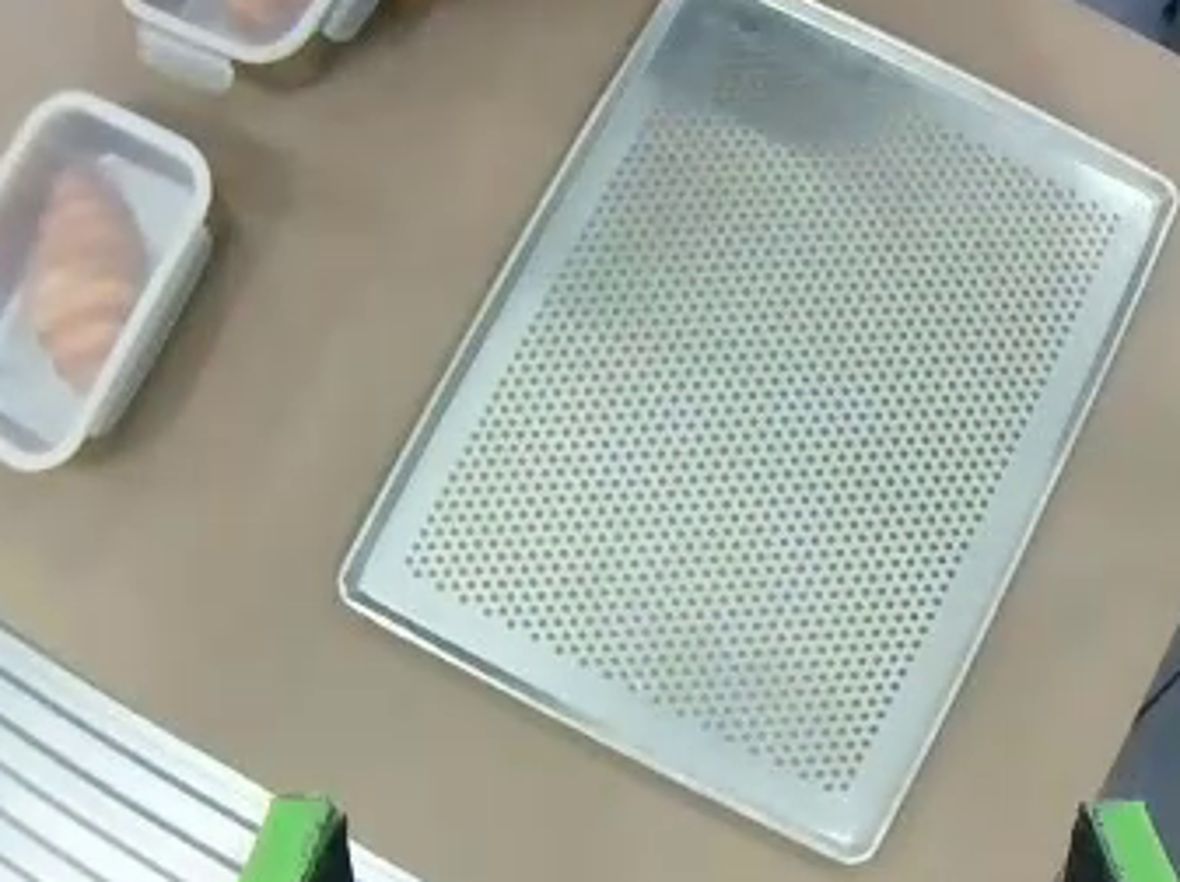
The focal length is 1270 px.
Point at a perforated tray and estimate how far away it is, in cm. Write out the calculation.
Position in the image: (716, 491)
Edges: (596, 736), (934, 59)
Span in the image = √((934 − 596)² + (736 − 59)²) = 757 px
Actual span ≈ 40.8 cm
Distance from the camera = focal length × actual span ÷ span in the image = 1270 × 40.8 ÷ 757 = 68.4 cm
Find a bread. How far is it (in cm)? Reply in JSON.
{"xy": [85, 278], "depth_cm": 63.8}
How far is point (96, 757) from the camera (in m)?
0.76
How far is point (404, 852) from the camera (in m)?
0.62
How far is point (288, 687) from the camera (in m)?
0.64
